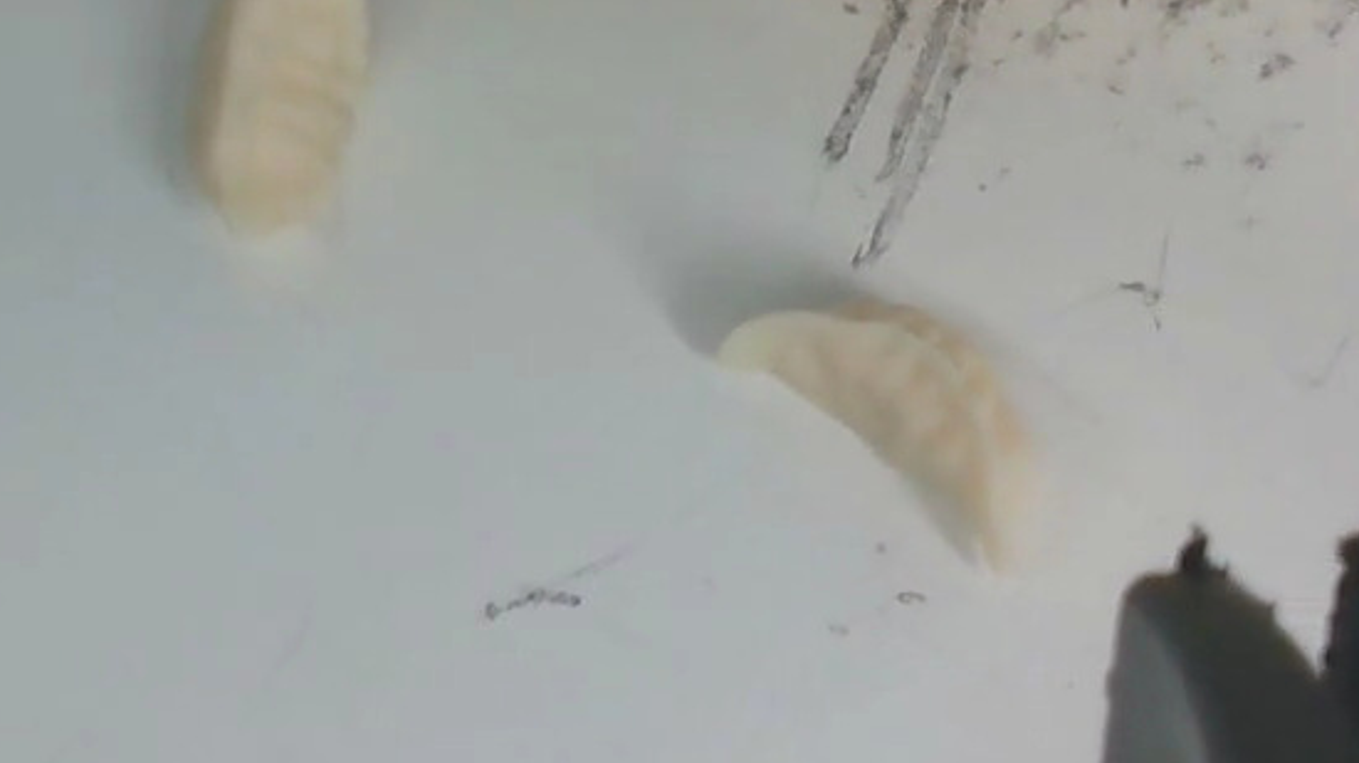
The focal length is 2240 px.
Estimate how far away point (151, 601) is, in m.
0.393
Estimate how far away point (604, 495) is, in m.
0.392
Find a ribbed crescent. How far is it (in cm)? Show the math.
Pixel: (900, 416)
Edges: (793, 307), (1035, 496)
Apparent span = sqrt((1035 - 793)**2 + (496 - 307)**2) = 307 px
Actual span ~ 5.2 cm
Distance = focal length * actual span / apparent span = 2240 * 5.2 / 307 = 37.9 cm
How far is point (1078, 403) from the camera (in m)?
0.390
